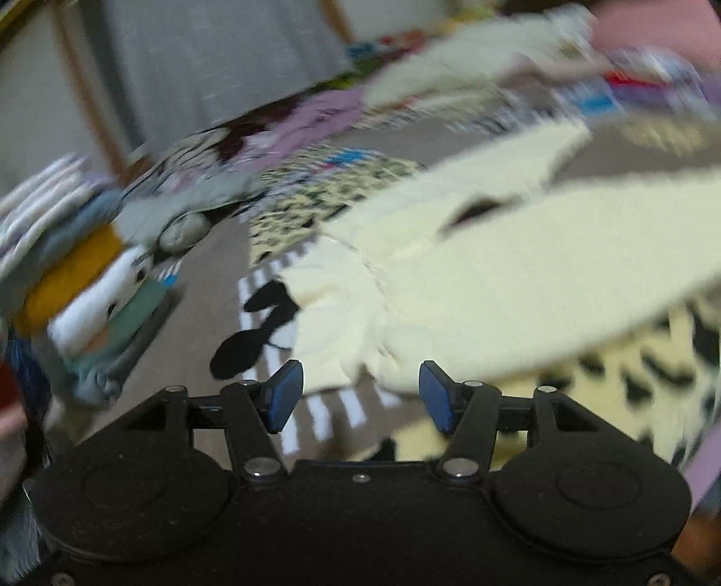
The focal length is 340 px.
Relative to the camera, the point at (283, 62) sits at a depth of 139 centimetres.
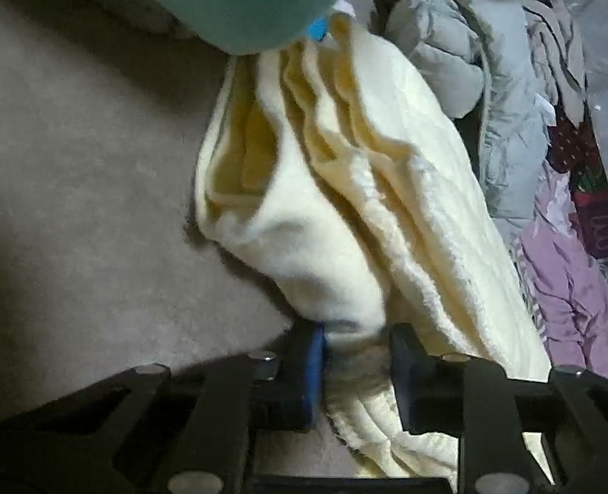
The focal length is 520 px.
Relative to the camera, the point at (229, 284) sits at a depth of 15 centimetres.
